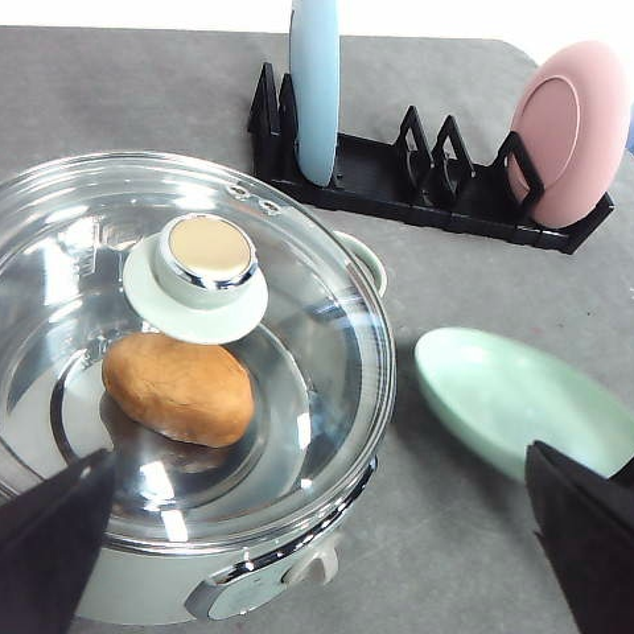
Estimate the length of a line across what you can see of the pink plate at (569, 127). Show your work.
Actual span ~ 19.7 cm
Opposite edges: (543, 227), (592, 42)
Span in pixels = sqrt((592 - 543)**2 + (227 - 42)**2) = 191 px
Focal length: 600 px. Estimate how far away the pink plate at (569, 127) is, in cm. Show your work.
Distance from the camera = focal length * actual span / span in pixels = 600 * 19.7 / 191 = 61.9 cm
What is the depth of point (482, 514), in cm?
48.0
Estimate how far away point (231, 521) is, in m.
0.28
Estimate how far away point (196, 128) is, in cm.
65.7
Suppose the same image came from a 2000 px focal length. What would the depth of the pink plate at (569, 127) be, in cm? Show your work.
Distance from the camera = focal length * actual span / span in pixels = 2000 * 19.7 / 191 = 206.3 cm
